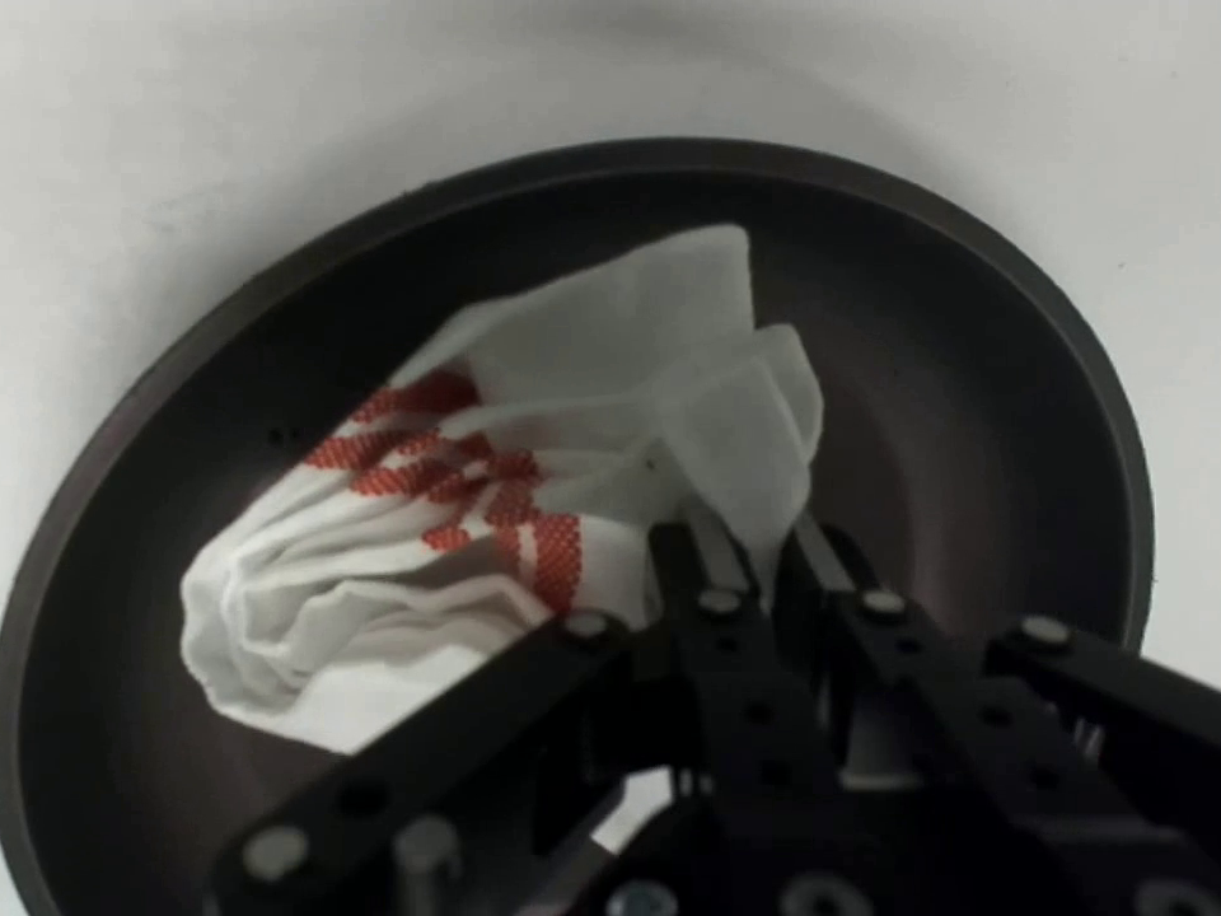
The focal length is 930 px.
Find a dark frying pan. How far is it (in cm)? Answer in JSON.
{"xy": [983, 487], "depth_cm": 28.7}
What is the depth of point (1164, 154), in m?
0.284
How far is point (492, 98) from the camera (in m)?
0.236
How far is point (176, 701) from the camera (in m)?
0.265
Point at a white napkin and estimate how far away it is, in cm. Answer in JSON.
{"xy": [599, 402], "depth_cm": 16.5}
